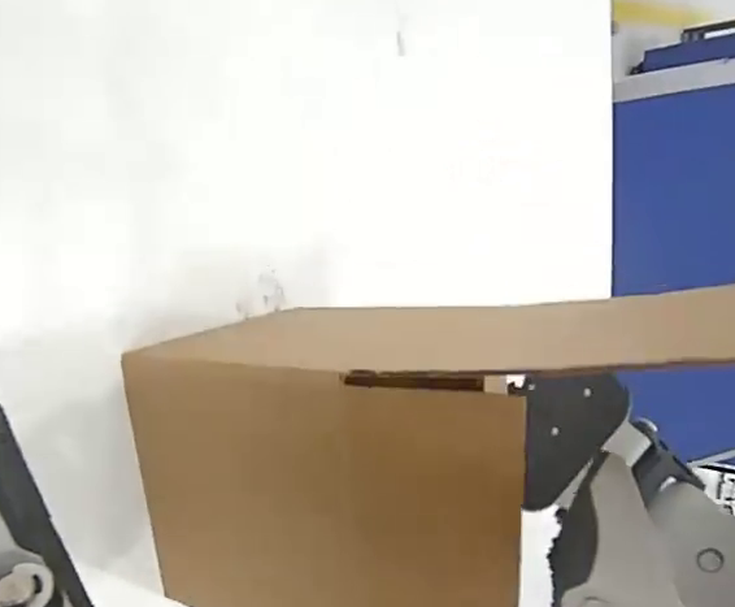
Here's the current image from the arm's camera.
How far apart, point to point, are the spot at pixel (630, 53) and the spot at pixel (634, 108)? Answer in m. 2.264
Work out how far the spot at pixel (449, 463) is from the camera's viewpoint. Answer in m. 0.119
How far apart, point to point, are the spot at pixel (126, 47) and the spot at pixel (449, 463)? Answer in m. 0.142
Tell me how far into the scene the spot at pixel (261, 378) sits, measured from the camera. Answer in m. 0.141
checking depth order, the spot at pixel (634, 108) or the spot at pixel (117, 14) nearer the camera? spot at pixel (117, 14)
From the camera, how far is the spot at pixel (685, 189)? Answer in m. 1.015
